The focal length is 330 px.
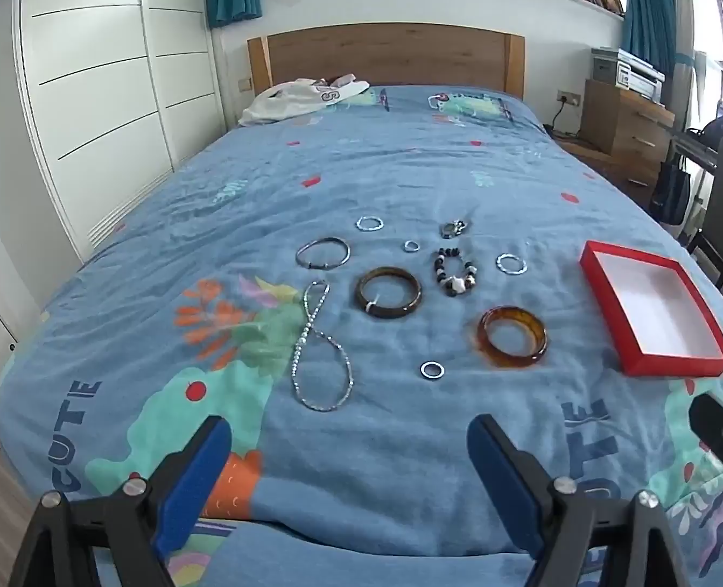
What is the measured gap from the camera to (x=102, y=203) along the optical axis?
0.893 m

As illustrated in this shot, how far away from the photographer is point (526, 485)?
0.220ft

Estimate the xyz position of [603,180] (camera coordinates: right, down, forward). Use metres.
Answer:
(0.497, -0.247, 0.517)

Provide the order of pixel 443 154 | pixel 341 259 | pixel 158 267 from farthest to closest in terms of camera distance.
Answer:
1. pixel 443 154
2. pixel 158 267
3. pixel 341 259

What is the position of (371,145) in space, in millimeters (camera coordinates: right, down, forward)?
(24, -334, 689)

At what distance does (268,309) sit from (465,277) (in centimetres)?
21.6

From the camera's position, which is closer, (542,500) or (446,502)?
(542,500)

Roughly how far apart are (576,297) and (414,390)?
0.207 meters

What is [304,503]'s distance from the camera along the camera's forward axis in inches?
7.97

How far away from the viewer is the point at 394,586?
0.146 meters

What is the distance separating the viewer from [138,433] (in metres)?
0.255

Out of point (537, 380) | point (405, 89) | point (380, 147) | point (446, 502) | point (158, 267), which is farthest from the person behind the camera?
point (405, 89)

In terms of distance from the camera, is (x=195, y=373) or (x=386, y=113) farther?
(x=386, y=113)

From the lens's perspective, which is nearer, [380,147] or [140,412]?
[140,412]

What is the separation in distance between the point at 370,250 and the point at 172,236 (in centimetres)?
38.7

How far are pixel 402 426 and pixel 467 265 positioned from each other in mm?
195

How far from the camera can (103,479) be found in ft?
0.696

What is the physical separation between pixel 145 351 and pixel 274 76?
6.126 feet

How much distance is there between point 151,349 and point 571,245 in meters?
0.541

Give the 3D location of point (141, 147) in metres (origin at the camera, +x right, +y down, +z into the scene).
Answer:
(-0.906, -0.645, 1.064)

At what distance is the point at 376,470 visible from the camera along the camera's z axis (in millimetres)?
215

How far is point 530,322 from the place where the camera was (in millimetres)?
290

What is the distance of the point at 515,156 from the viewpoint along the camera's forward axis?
601 mm
